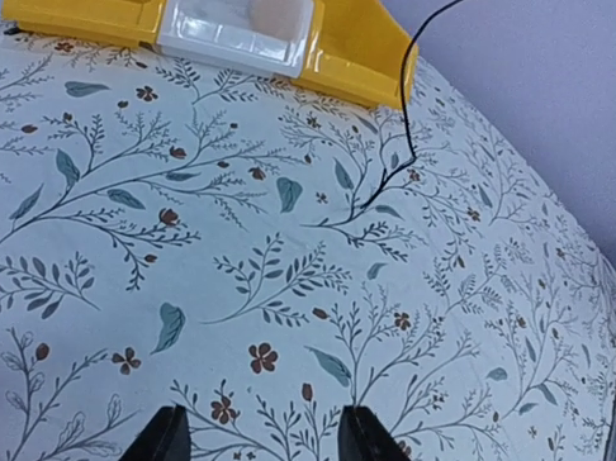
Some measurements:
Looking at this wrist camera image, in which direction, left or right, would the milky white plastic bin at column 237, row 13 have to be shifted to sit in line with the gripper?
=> right
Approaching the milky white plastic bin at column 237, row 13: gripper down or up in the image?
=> up
